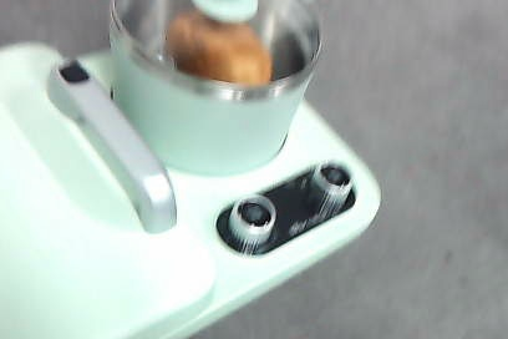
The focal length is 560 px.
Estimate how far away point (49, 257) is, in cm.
34.6
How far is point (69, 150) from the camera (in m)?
0.394
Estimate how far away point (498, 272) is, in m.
0.540
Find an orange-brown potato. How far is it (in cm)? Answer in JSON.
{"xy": [208, 49], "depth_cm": 41.1}
